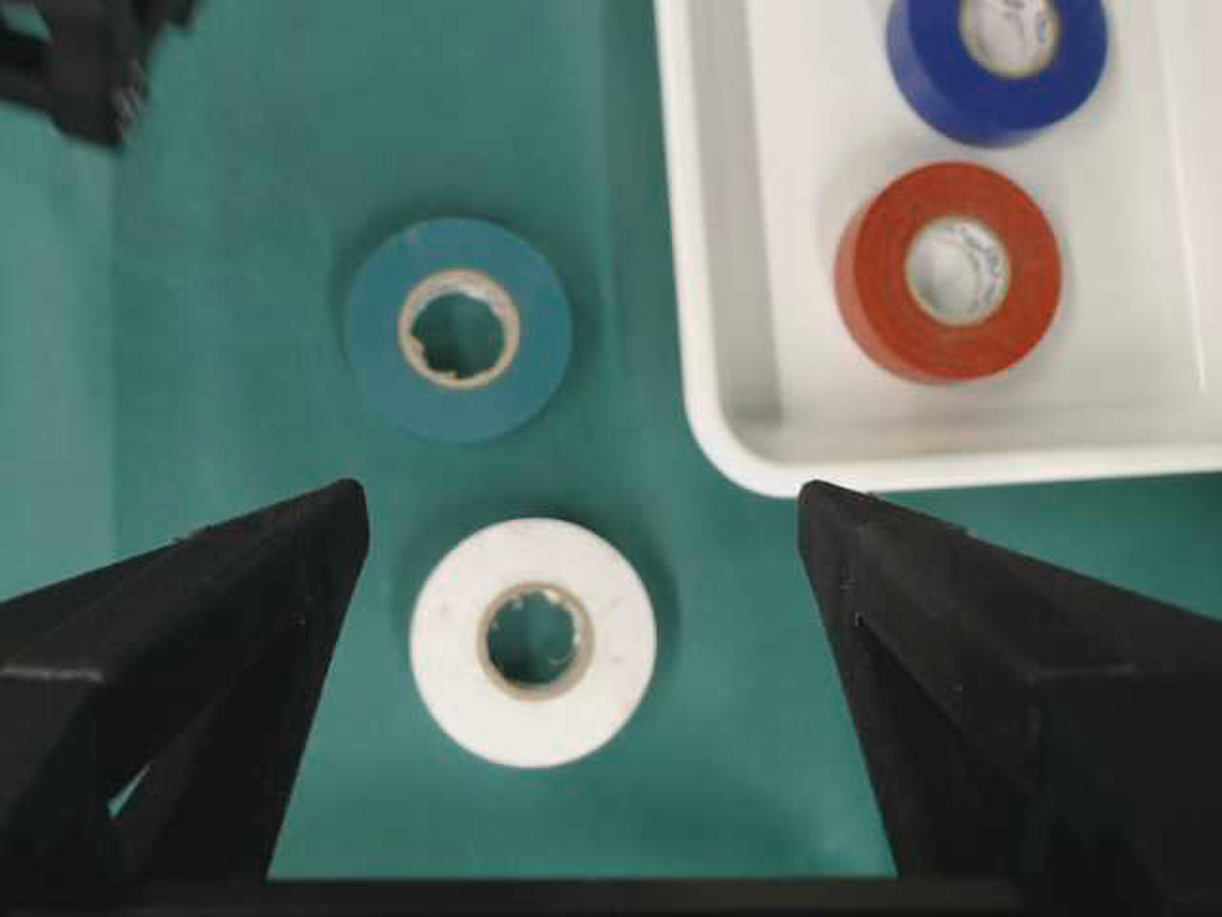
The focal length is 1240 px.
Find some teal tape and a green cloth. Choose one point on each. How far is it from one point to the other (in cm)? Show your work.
Teal tape: at (478, 409), depth ≈ 38.2 cm
Green cloth: at (180, 392), depth ≈ 38.1 cm
Difference in the image plane ≈ 9.2 cm
Depth difference = 38.2 − 38.1 = 0.1 cm
Total distance = √(difference in the image plane² + depth difference²) = √(9.2² + 0.1²) = 9.2 cm
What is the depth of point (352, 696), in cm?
38.1
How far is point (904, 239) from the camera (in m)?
0.407
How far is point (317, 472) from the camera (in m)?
0.385
